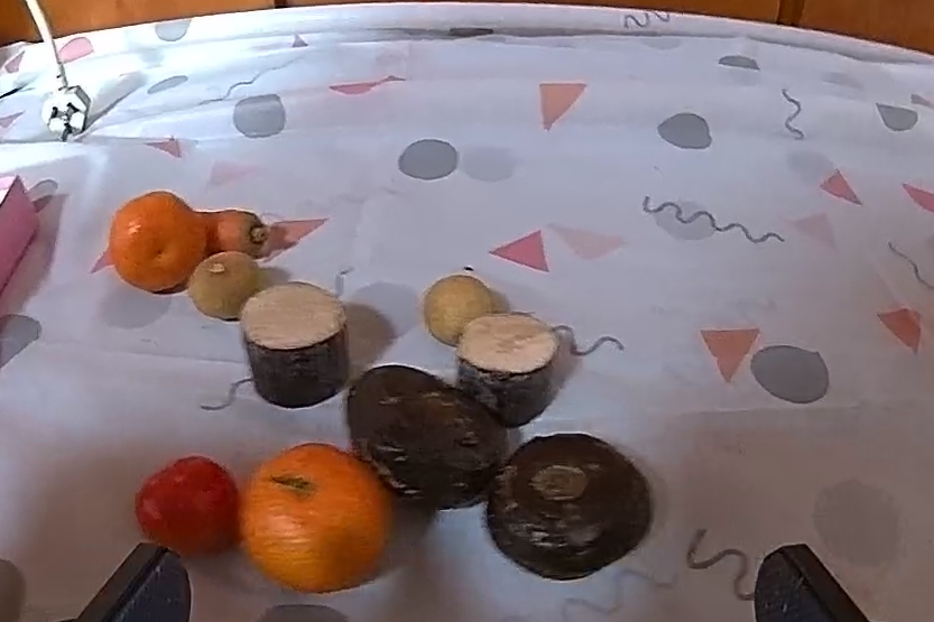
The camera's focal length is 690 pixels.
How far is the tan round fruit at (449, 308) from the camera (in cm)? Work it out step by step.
Physical span: about 2.4 cm
Edges: (427, 327), (482, 282)
Span in pixels = sqrt((482 - 427)^2 + (327 - 282)^2) = 71 px
Distance = focal length * physical span / span in pixels = 690 * 2.4 / 71 = 23.3 cm
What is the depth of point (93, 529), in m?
0.18
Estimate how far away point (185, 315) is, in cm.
25.5
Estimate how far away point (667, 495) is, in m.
0.20
